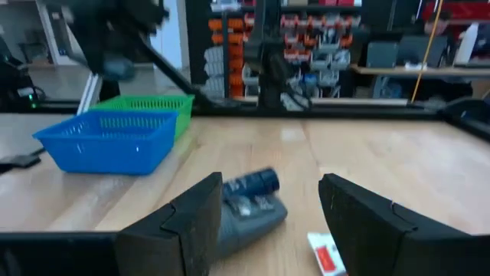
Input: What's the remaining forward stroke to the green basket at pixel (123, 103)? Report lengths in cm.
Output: 36.8 centimeters ahead.
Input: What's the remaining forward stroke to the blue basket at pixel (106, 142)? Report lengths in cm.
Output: 17.6 centimeters ahead.
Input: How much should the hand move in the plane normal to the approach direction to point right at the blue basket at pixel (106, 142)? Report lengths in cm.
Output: To center the blue basket at pixel (106, 142) on the tool axis, the gripper moves 17.6 centimeters left and 4.9 centimeters down.
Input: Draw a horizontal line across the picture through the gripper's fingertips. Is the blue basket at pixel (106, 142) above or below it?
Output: The blue basket at pixel (106, 142) appears above the gripper's fingertips in the picture.
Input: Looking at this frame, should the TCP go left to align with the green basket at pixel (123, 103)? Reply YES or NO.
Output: YES
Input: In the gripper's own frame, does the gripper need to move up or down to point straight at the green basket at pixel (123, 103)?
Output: To aim directly at the green basket at pixel (123, 103), the end effector must shift, in its own frame, down.
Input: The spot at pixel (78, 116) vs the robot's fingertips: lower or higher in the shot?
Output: In the shot, the spot at pixel (78, 116) appears higher than the robot's fingertips.
